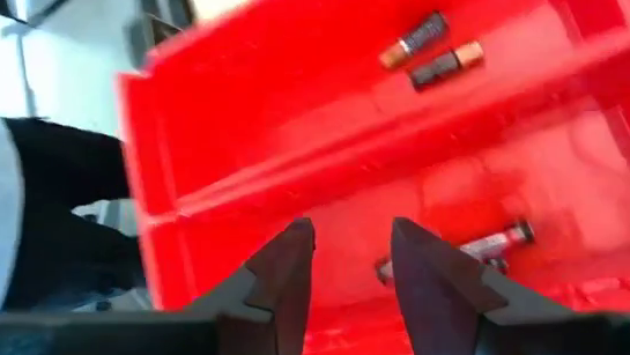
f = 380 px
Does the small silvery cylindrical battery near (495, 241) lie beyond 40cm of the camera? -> No.
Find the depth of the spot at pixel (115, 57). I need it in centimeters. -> Approx. 171.3cm.
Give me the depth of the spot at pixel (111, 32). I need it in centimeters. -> Approx. 173.4cm.
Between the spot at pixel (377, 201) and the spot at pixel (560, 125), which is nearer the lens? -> The spot at pixel (560, 125).
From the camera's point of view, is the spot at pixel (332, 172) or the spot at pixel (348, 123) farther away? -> The spot at pixel (348, 123).
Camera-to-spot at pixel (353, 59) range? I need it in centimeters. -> Approx. 28.5cm.
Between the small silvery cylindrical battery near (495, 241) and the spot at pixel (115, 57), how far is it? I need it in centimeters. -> Approx. 190.1cm.
